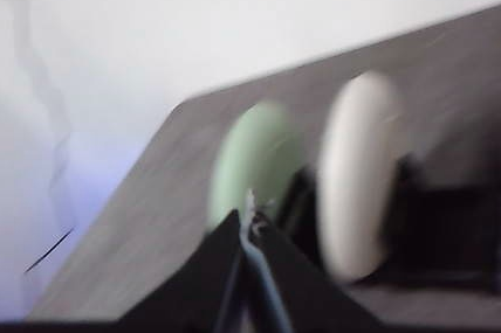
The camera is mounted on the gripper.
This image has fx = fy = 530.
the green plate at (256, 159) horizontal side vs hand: right
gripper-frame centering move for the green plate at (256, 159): right by 10 mm / down by 159 mm
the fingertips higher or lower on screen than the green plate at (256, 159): lower
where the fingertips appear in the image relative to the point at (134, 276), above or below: above
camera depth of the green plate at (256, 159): 537 mm
